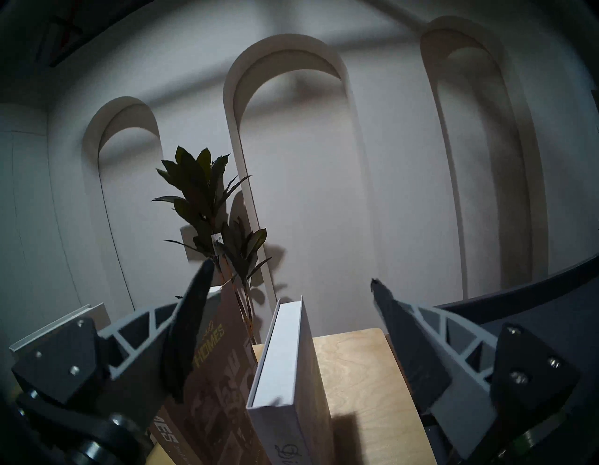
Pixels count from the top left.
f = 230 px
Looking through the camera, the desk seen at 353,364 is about 0.46 m away.
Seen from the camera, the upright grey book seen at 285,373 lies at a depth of 0.15 m.
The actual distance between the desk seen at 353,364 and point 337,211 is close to 1.21 m.
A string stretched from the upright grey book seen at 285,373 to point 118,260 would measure 2.21 m.
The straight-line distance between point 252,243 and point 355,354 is 1.02 m.
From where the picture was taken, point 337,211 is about 1.58 m away.
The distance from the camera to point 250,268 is 1.45 m.
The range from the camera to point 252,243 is 1.41 m.
